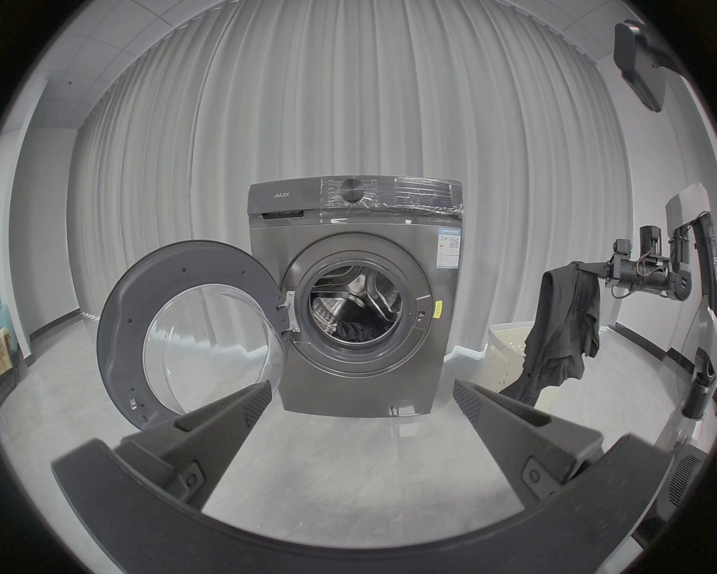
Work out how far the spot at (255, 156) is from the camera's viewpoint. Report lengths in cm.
76.1 centimeters, roughly.
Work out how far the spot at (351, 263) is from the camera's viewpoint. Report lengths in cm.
51.6 centimeters, roughly.
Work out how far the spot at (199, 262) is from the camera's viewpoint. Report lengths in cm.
30.0 centimeters, roughly.
